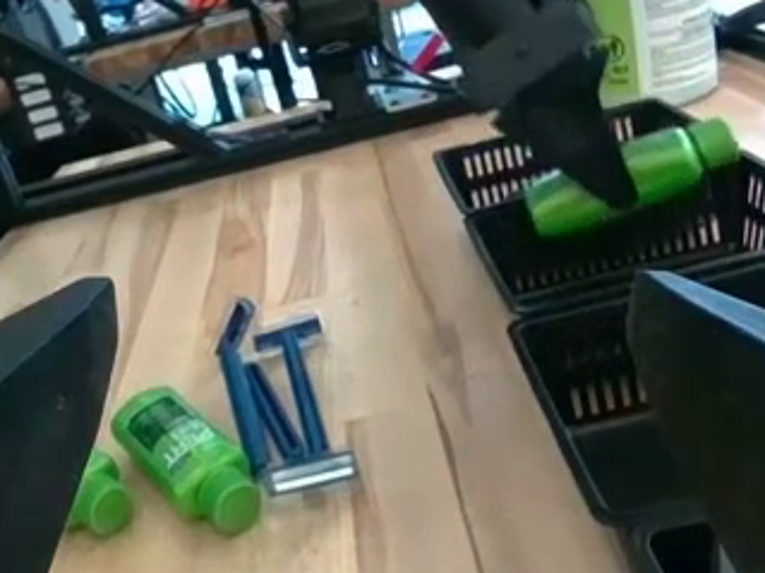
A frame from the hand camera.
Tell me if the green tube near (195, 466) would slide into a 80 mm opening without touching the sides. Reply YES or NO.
YES.

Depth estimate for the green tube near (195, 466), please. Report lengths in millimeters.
~334 mm.

